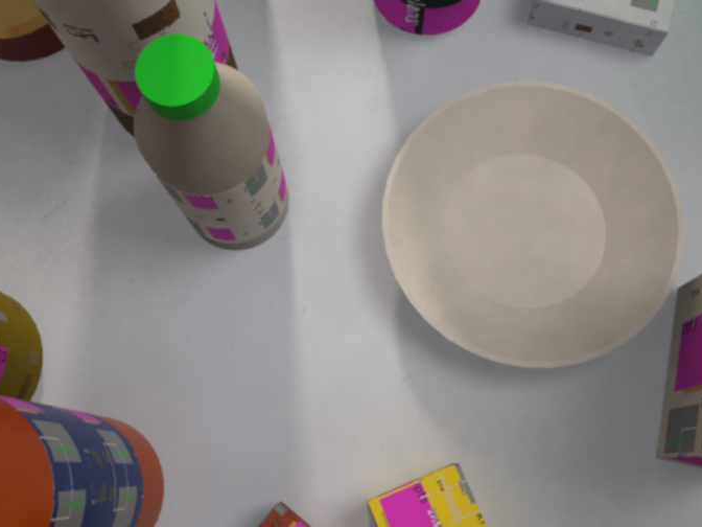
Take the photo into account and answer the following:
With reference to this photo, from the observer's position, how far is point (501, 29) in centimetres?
47.2

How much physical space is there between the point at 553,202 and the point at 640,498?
0.159 m

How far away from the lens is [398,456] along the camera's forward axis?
0.413 metres

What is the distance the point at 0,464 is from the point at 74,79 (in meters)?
0.295

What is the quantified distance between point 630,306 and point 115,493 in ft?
0.862

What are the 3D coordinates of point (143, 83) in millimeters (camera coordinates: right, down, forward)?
(-78, -67, 300)

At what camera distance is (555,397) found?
0.419 m

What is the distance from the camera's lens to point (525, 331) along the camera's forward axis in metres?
0.416

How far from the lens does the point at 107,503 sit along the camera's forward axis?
321 mm

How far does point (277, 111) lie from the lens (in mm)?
462

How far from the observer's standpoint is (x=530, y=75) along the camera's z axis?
0.465 metres

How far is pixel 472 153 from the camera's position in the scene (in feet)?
1.461

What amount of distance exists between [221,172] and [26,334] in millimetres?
151

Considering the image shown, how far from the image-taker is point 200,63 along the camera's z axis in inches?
11.89

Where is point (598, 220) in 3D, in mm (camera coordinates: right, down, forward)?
(134, -24, 438)

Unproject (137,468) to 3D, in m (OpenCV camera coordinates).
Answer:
(-0.098, 0.094, 0.369)
